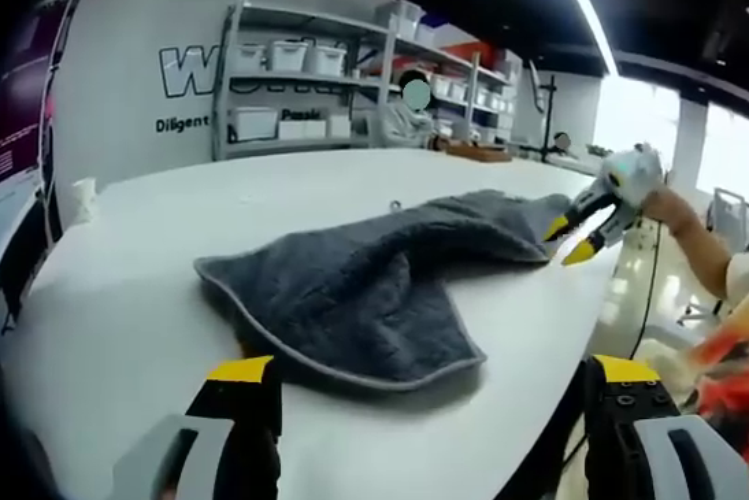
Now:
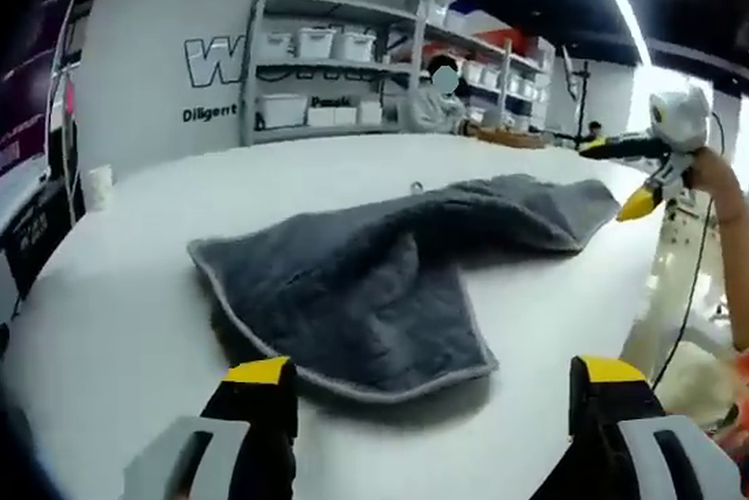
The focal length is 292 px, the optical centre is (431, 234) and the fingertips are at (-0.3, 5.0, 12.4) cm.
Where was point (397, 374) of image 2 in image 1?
[407, 368]
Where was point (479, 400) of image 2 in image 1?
[472, 387]
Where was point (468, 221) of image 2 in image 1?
[451, 240]
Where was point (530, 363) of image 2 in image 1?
[513, 357]
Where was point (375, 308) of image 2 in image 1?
[381, 316]
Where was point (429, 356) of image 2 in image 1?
[429, 353]
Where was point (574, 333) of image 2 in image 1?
[547, 332]
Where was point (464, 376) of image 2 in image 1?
[461, 366]
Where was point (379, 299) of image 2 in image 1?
[383, 308]
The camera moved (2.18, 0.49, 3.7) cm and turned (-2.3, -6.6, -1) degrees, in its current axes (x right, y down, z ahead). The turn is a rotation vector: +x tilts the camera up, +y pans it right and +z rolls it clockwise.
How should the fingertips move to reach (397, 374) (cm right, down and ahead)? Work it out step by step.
Match in image 1: (407, 368)
Lens distortion: small
Corrected for the turn = (407, 368) rotated by (2.3, 6.6, 1) degrees = (439, 354)
Shift in x = 439 - 397 = 42 px
Pixels from centre = 439 - 431 = 8 px
Depth = (focal length * move right - pixels from centre * move ahead) / shift = (292 * 2.18 - 8 * 3.7) / 42 = (636.56 - 29.6) / 42 = 606.96 / 42 = 14.5 cm
Right of the camera: about -1.8 cm
Down from the camera: about 7.6 cm
From the fingertips = (right, down, depth) - fingertips = (-1.8, 7.6, 14.5) - (-0.3, 5.0, 12.4) = (-1.5, 2.6, 2.1) cm
If I closed now, would that point be between the fingertips? no
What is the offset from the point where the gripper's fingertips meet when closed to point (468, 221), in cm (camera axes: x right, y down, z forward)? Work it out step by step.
Match in image 1: (451, 240)
Lens distortion: small
Corrected for the turn = (451, 240) rotated by (2.3, 6.6, 1) degrees = (485, 229)
Shift in x = 485 - 468 = 17 px
Pixels from centre = 485 - 431 = 54 px
Depth = (focal length * move right - pixels from centre * move ahead) / shift = (292 * 2.18 - 54 * 3.7) / 17 = (636.56 - 199.8) / 17 = 436.76 / 17 = 25.7 cm
Right of the camera = (x - centre x) * depth / focal length = (468 - 431) * 25.7 / 292 = 3.3 cm
Down from the camera = (y - centre y) * depth / focal length = (221 - 234) * 25.7 / 292 = -1.1 cm
From the fingertips = (right, down, depth) - fingertips = (3.3, -1.1, 25.7) - (-0.3, 5.0, 12.4) = (3.6, -6.1, 13.3) cm
If I closed now, would that point be between the fingertips? no
